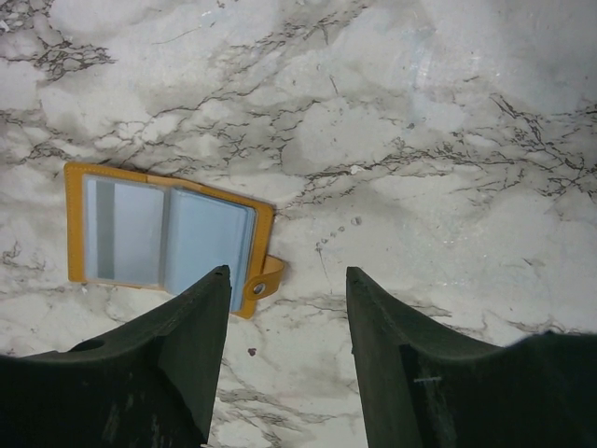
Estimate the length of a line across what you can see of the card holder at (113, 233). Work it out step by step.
True span ≈ 17.0 cm
Opposite edges: (67, 217), (283, 263)
Span in the image = √((283 − 67)² + (263 − 217)²) = 221 px
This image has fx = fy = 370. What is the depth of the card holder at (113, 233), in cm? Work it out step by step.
Depth = focal length × true span / span in the image = 370 × 17.0 / 221 = 28.5 cm
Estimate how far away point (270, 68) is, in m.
0.239
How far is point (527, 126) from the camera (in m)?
0.219
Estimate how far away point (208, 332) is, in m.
0.113
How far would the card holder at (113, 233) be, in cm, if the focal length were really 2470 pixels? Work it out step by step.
Depth = focal length × true span / span in the image = 2470 × 17.0 / 221 = 190.0 cm
